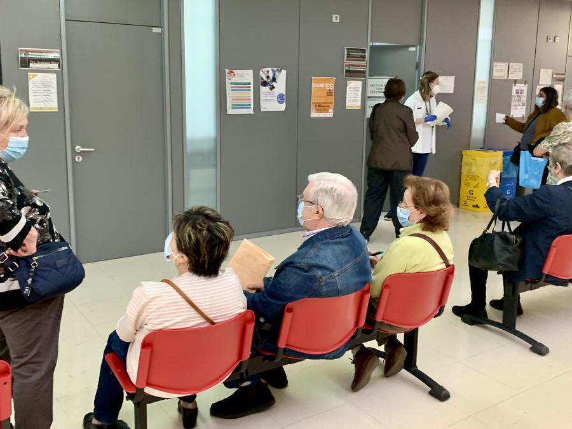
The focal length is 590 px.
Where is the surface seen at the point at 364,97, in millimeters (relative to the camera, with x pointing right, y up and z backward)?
(898, 1337, -6771)

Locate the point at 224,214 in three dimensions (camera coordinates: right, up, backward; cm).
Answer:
(-62, 0, -597)

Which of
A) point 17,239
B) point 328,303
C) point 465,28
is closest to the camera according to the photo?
point 17,239

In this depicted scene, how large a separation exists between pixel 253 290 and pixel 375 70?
18.8 ft

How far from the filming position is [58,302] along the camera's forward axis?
89.8 inches

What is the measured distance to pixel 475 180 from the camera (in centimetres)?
785

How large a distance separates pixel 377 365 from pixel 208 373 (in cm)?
131

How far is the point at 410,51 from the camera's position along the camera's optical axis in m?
7.38

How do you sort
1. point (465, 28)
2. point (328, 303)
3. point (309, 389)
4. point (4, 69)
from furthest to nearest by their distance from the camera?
point (465, 28) > point (4, 69) > point (309, 389) > point (328, 303)

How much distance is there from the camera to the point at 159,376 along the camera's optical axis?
214 cm

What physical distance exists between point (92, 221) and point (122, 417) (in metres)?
2.80

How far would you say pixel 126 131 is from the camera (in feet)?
17.3

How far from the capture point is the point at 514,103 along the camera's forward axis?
8483mm

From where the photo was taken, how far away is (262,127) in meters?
6.05

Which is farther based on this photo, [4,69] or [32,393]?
[4,69]

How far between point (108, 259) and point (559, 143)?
12.5 ft

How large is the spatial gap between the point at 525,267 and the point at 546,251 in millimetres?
158

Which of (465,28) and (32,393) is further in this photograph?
(465,28)

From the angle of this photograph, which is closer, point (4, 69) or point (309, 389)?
point (309, 389)

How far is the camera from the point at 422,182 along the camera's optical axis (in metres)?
3.00

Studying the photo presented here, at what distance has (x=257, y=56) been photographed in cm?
586

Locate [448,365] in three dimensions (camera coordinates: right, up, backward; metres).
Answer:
(0.93, -0.86, -3.38)

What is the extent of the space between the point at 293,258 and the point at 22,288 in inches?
41.4
